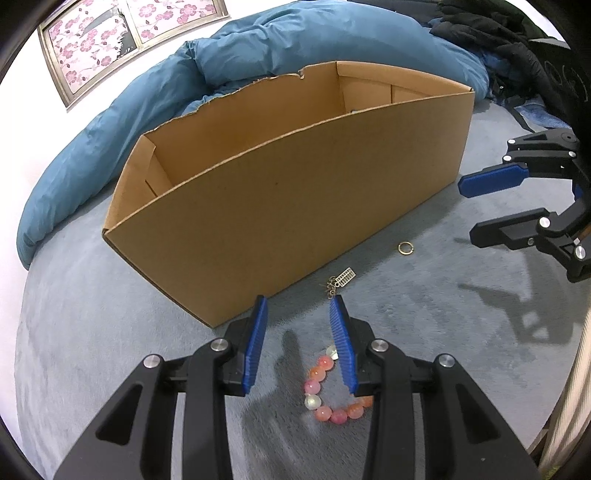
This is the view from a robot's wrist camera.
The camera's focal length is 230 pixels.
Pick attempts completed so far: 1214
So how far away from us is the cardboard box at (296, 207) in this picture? ~11.9 cm
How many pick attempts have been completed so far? 1214 pick attempts
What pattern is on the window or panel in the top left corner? Pink flowers
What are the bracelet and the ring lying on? They are lying on a grey fabric surface that looks like a bed.
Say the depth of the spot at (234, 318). ~16.6 cm
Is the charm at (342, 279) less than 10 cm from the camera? no
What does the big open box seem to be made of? Brown cardboard
